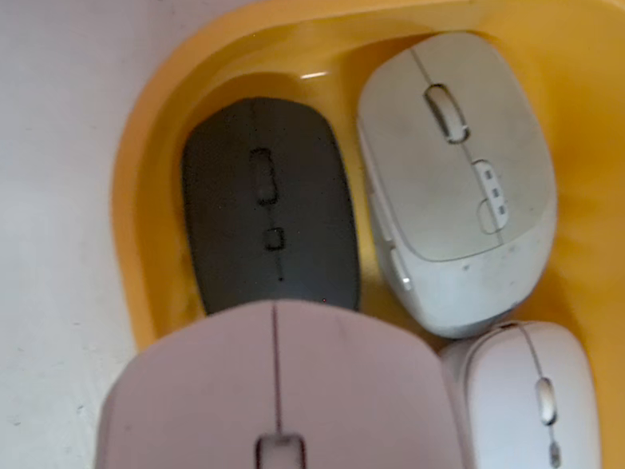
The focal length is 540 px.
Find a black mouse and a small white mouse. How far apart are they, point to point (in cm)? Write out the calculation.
Black mouse: pixel (265, 181), depth ≈ 17.6 cm
Small white mouse: pixel (520, 371), depth ≈ 18.9 cm
Gap across the image ≈ 10.8 cm
Depth gap = 18.9 − 17.6 = 1.3 cm
Straight-line distance = √(gap across the image² + depth gap²) = √(10.8² + 1.3²) = 10.9 cm
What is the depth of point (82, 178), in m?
0.190
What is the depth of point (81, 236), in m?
0.196
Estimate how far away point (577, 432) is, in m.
0.192
